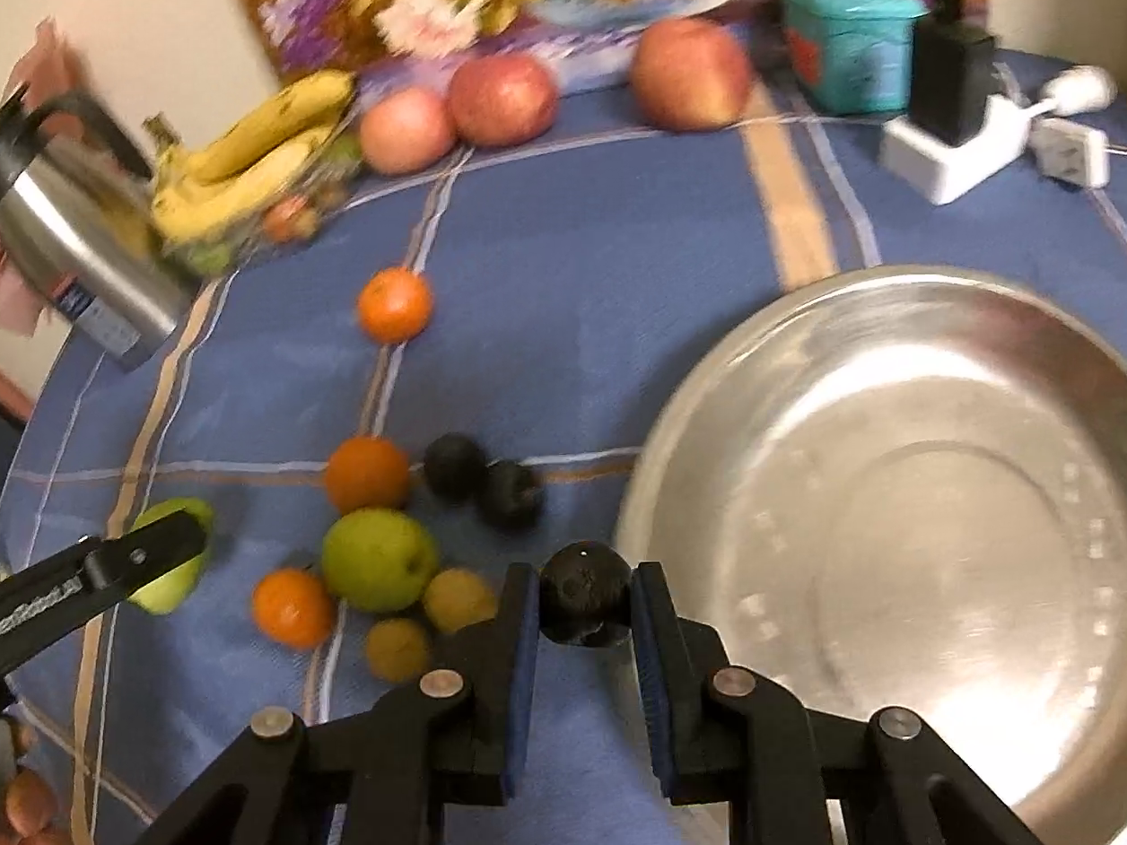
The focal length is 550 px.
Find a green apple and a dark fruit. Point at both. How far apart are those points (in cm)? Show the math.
Green apple: at (379, 556), depth ≈ 18.0 cm
Dark fruit: at (453, 463), depth ≈ 20.5 cm
Difference in the image plane ≈ 3.9 cm
Depth difference = 20.5 - 18.0 = 2.5 cm
Straight-line distance = √(difference in the image plane² + depth difference²) = √(3.9² + 2.5²) = 4.6 cm
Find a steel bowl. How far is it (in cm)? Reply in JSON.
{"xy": [912, 487], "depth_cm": 17.3}
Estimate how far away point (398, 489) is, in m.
0.21
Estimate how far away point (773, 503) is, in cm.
18.4
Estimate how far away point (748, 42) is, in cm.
31.0
